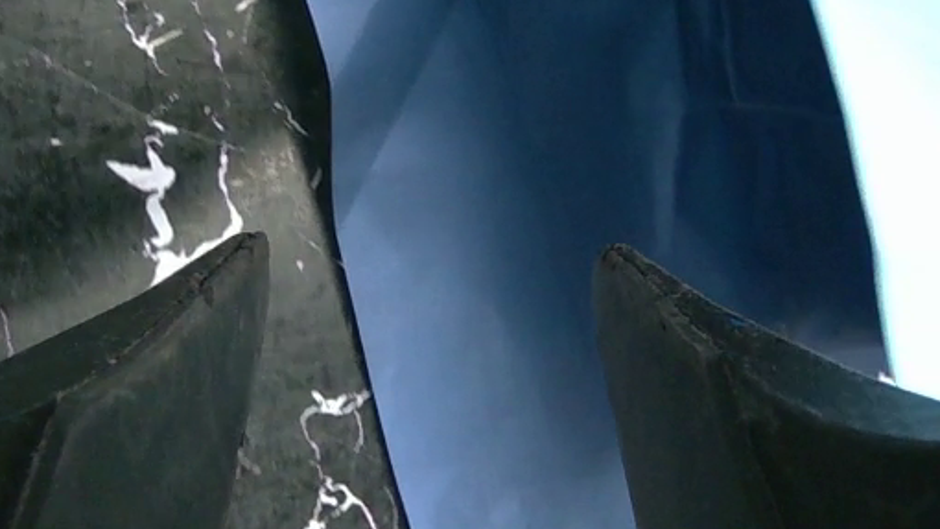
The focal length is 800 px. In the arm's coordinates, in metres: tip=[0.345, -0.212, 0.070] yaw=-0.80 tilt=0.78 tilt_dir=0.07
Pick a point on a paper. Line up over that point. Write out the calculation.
Paper: at (587, 100)
Where the gripper would land: (316, 184)
Gap right in the image ≈ 0.083 m
Gap up in the image ≈ 0.010 m
Image right, in the arm's axes = (cos(yaw), sin(yaw)) = (cos(-0.80), sin(-0.80)) = (0.697, -0.717)
Image up, in the arm's axes = (-sin(yaw), cos(yaw)) = (0.717, 0.697)
Move = gap right × image right + gap up × image up = 0.083 × (0.697, -0.717) + 0.010 × (0.717, 0.697) = (0.065, -0.053) m
Target = tip + move = (0.345, -0.212) + (0.065, -0.053) = (0.410, -0.265) m
Length of the move = √(0.065² + (-0.053)²) = 0.084 m
Lined up before the move (within 0.02 m)? 0.084 ≥ 0.02, so no
